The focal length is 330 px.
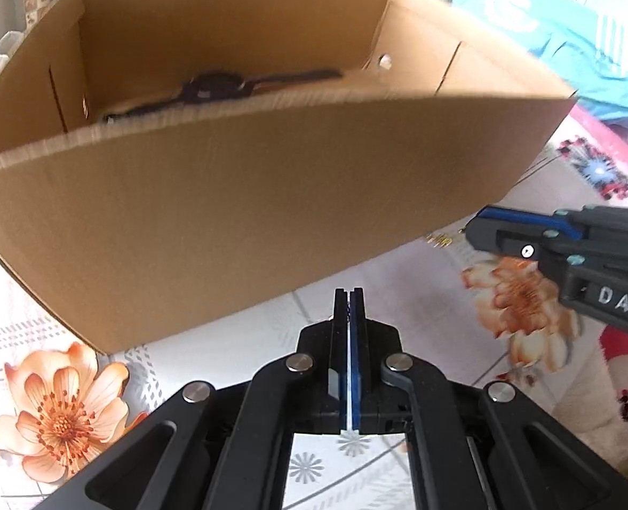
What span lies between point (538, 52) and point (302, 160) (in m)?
0.721

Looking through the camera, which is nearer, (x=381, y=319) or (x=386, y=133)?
(x=386, y=133)

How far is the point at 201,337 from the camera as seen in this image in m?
0.144

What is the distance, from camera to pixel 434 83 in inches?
10.04

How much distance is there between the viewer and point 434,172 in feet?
0.415

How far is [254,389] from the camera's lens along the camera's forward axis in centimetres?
7.3

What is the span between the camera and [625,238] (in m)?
0.108

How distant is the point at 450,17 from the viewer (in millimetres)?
206

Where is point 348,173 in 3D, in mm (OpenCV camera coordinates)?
(10, -25, 98)

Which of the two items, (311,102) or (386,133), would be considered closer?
(311,102)

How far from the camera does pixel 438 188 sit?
0.474 feet

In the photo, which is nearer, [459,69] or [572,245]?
[572,245]

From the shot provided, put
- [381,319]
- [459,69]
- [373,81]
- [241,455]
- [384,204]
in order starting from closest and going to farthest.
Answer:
1. [241,455]
2. [384,204]
3. [381,319]
4. [459,69]
5. [373,81]

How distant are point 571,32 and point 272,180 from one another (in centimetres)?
87.8

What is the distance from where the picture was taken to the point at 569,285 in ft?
0.298

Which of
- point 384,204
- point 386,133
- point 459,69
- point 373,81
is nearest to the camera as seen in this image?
point 386,133

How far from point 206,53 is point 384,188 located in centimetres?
21.9

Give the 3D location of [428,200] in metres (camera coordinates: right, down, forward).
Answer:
(0.056, -0.026, 0.151)

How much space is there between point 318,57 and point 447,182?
0.225 meters

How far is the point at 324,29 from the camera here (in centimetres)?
26.0

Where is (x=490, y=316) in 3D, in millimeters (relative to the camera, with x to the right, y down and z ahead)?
(106, 40, 177)

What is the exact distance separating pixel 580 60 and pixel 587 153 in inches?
14.36

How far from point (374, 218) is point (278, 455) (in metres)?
0.104
